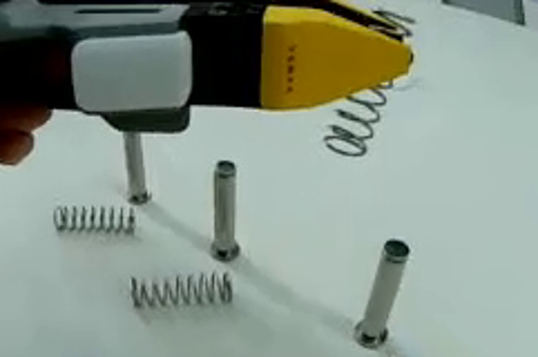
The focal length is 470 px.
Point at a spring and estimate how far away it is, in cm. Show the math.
Position in the image: (210, 288)
Edges: (130, 292), (230, 288)
Size in the image = sqrt((230 - 130)^2 + (292 - 288)^2) = 100 px
True size: about 5.2 cm
Distance from the camera = focal length * true size / size in the image = 470 * 5.2 / 100 = 24.4 cm
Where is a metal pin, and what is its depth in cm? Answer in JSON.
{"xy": [369, 333], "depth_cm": 20.6}
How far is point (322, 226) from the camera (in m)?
0.289
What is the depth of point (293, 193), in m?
0.322
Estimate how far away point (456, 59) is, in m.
0.620
